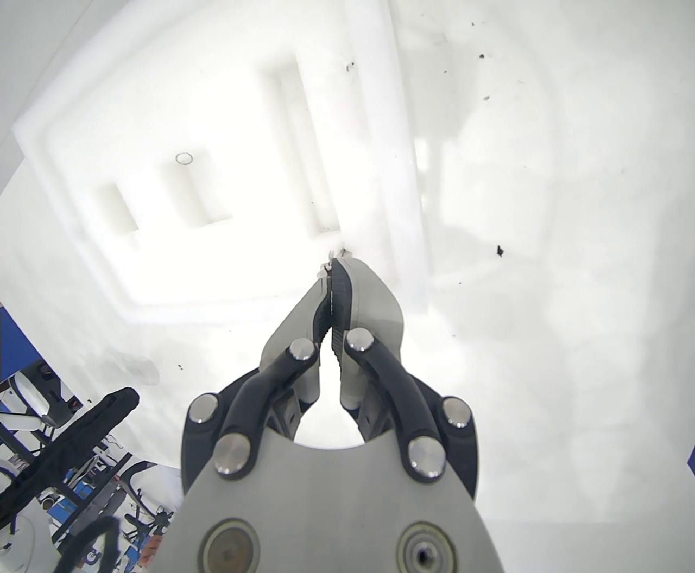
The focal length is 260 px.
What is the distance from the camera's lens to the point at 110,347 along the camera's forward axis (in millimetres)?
393

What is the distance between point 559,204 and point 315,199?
0.149 metres

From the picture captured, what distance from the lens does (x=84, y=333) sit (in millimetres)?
402

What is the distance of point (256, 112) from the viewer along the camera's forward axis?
0.478ft

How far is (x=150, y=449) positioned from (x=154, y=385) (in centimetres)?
30.4

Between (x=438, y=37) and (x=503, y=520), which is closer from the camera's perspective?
(x=438, y=37)

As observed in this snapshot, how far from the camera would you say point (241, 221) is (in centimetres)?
17.8

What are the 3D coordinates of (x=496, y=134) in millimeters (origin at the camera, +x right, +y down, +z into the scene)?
(90, -81, 138)

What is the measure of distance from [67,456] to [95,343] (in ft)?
0.566

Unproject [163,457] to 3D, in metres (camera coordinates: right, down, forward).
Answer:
(-0.390, 0.407, 0.558)

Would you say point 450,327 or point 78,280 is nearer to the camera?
point 450,327

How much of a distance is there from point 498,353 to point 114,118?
1.093ft

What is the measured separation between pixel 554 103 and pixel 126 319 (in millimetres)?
378

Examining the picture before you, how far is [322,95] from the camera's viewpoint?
0.440ft

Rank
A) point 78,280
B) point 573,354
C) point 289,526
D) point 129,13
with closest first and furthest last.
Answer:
point 289,526, point 129,13, point 573,354, point 78,280

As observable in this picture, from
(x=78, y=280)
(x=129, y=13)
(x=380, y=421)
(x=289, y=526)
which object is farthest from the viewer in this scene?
(x=78, y=280)

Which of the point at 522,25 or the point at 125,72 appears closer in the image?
the point at 522,25

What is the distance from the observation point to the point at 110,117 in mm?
168

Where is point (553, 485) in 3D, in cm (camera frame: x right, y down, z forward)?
(23.2, 22.1, 24.6)

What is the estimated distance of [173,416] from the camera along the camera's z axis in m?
0.434

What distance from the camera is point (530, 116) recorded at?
13.0cm

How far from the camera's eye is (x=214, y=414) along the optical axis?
7.2 cm

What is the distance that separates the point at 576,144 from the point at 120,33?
0.902 feet
